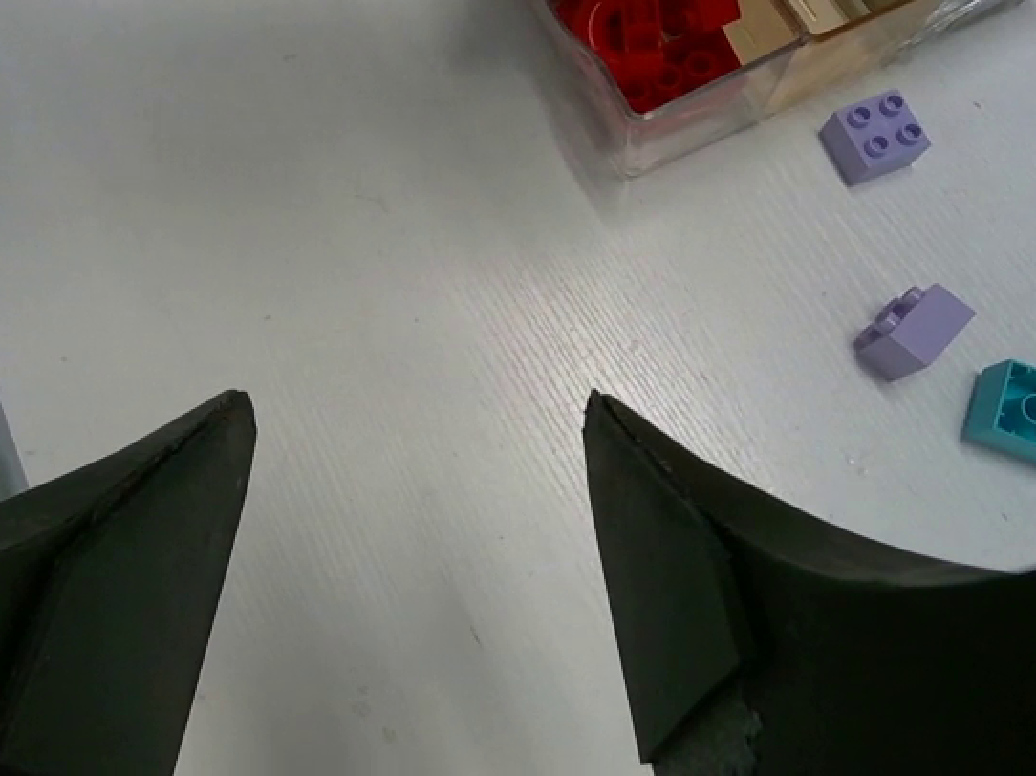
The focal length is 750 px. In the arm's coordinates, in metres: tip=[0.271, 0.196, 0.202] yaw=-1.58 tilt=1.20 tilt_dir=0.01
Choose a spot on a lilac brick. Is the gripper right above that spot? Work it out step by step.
Lilac brick: at (918, 325)
Where the gripper would land: (466, 499)
Offset right in the picture ≈ 0.185 m
Offset up in the picture ≈ 0.064 m
Picture right, in the arm's axes = (cos(yaw), sin(yaw)) = (cos(-1.58), sin(-1.58)) = (-0.009, -1.000)
Picture up, in the arm's axes = (-sin(yaw), cos(yaw)) = (1.000, -0.009)
Move = offset right × picture right + offset up × picture up = 0.185 × (-0.009, -1.000) + 0.064 × (1.000, -0.009) = (0.062, -0.186) m
Goal = tip + move = (0.271, 0.196) + (0.062, -0.186) = (0.333, 0.010) m
Length of the move = √(0.062² + (-0.186)²) = 0.196 m
Lined up (within 0.02 m)? 0.196 ≥ 0.02, so no
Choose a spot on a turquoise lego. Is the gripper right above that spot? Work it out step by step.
Turquoise lego: at (1015, 398)
Where the gripper would land: (466, 499)
Offset right in the picture ≈ 0.226 m
Offset up in the picture ≈ 0.036 m
Picture right, in the arm's axes = (cos(yaw), sin(yaw)) = (cos(-1.58), sin(-1.58)) = (-0.009, -1.000)
Picture up, in the arm's axes = (-sin(yaw), cos(yaw)) = (1.000, -0.009)
Move = offset right × picture right + offset up × picture up = 0.226 × (-0.009, -1.000) + 0.036 × (1.000, -0.009) = (0.034, -0.226) m
Goal = tip + move = (0.271, 0.196) + (0.034, -0.226) = (0.305, -0.030) m
Length of the move = √(0.034² + (-0.226)²) = 0.229 m
Lined up (within 0.02 m)? 0.229 ≥ 0.02, so no
